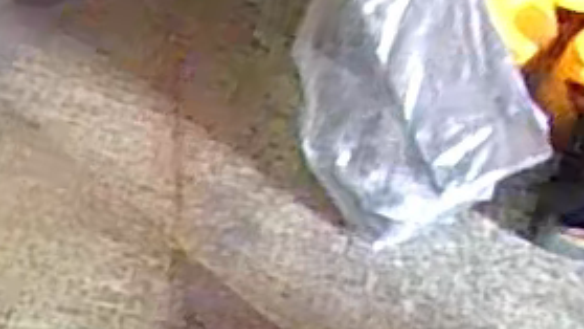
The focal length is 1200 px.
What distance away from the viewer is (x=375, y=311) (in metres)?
1.456

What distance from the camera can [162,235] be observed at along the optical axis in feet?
4.706

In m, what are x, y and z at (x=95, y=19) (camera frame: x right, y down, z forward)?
(-0.237, -0.174, 1.449)

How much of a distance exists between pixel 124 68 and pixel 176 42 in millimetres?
71

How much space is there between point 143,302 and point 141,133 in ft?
0.669

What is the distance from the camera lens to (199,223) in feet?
4.712

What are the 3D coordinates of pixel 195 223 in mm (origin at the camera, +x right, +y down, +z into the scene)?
(-116, 70, 1437)

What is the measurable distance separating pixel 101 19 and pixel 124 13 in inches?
1.15

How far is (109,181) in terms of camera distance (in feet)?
4.747

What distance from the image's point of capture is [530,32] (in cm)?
130.1

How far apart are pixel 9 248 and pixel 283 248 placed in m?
0.329

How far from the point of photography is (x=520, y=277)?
4.723 feet

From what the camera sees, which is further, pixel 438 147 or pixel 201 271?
pixel 201 271

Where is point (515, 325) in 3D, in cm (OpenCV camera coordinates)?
(27.0, 19.4, 143.9)

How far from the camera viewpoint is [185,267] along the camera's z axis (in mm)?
1433

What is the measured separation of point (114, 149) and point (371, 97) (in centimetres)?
36.4

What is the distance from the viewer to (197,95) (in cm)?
144.7

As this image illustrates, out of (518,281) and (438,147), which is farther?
(518,281)

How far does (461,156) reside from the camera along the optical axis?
4.001ft

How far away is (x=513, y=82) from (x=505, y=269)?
12.00 inches

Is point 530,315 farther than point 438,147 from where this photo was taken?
Yes
